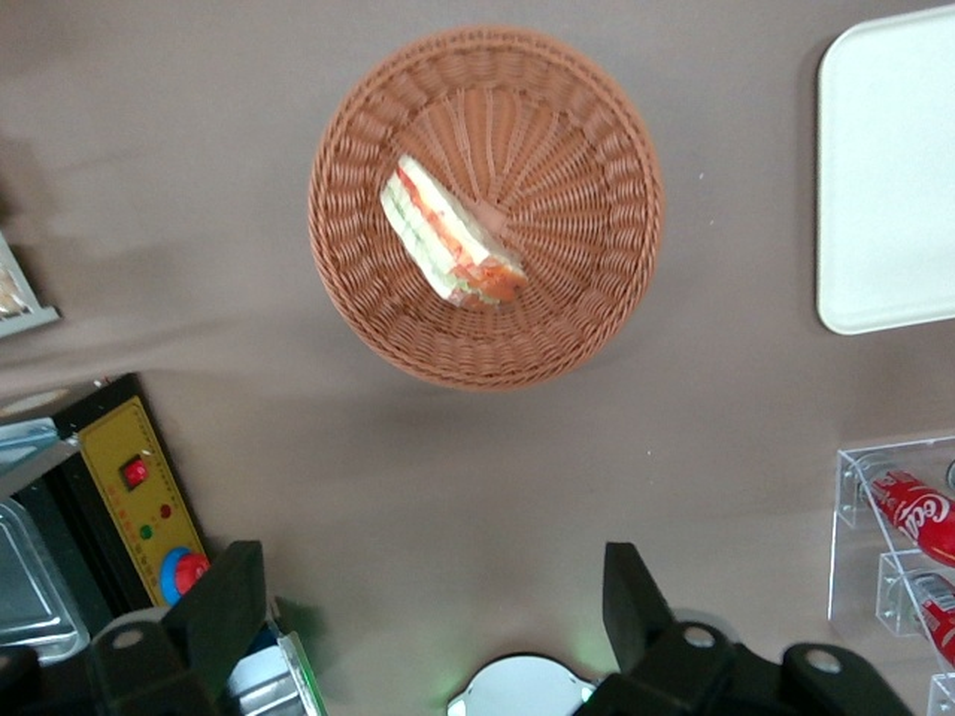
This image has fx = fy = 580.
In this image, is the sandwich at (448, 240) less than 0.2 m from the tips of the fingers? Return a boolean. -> false
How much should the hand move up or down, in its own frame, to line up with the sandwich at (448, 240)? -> up by 0.099 m
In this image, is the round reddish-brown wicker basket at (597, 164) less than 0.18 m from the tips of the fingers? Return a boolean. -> false
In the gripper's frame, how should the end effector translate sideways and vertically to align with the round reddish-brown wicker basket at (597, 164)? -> right by 0.115 m; up by 0.168 m
